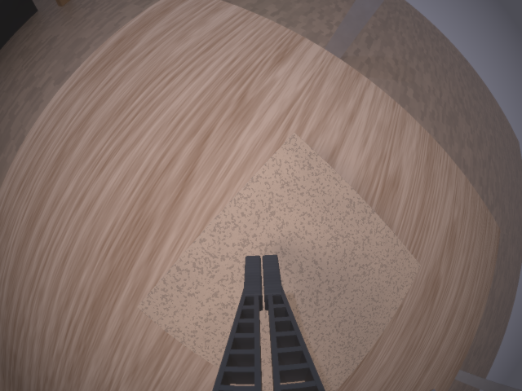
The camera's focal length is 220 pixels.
Report fingertip-to-box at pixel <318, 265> range. Round it. Say it as you would aloud.
Answer:
seven centimetres
how to center the jaws on pixel <103, 149>? left or right, up or down, how much
Round it. Say it as you would aloud.
Answer:
left: twenty-one centimetres, up: five centimetres
Approach-axis distance from fingertips to pixel <103, 149>, please. Round it. Say it as you would aloud.
Answer:
fifteen centimetres
how do i move the hand so it points straight at pixel <19, 190>, left/right and up/down
Round it. Say it as you would aloud.
Answer:
left: thirty-eight centimetres, up: two centimetres
With 4 centimetres more along my pointing direction, would I still be short of pixel <19, 190>?
Answer:
yes
How far ahead, along the approach direction, is pixel <72, 244> from the gripper fingers? Round it. Say it as you would aloud.
Answer:
seven centimetres
